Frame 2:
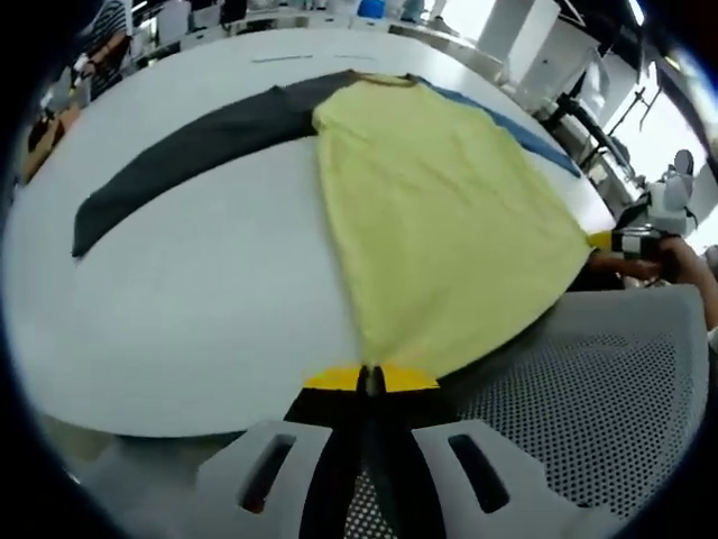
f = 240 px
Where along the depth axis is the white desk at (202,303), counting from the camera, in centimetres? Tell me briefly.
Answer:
The white desk at (202,303) sits about 12.5 centimeters away.
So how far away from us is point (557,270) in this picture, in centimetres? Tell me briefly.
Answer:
Point (557,270) sits about 19.0 centimeters away.
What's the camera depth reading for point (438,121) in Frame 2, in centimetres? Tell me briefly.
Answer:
Somewhere near 27.6 centimeters.
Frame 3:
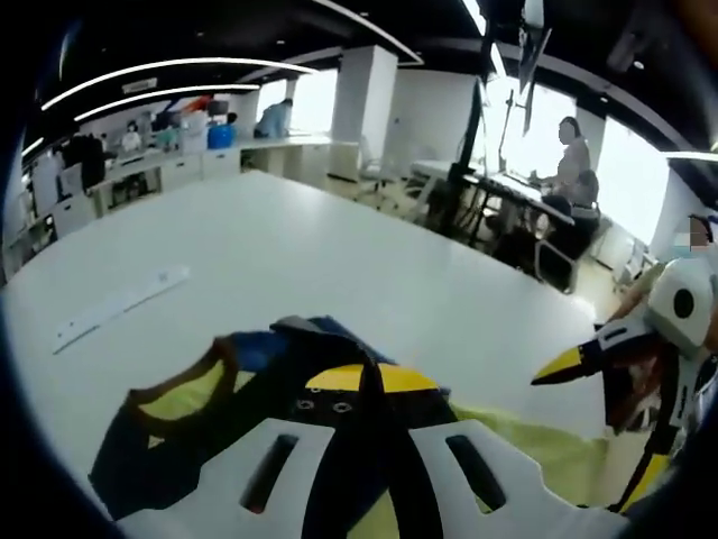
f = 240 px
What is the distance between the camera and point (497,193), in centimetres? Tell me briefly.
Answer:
Looks like 49.9 centimeters.
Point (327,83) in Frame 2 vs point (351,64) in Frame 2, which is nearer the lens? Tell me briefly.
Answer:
Should be point (327,83) in Frame 2.
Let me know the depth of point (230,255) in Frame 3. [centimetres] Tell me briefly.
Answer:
The depth is 32.2 centimeters.
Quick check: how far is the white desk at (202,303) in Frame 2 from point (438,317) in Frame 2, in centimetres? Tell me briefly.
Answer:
The distance is about 15.6 centimeters.
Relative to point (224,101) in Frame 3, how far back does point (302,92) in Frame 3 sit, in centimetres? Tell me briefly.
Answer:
88.0 centimeters farther.
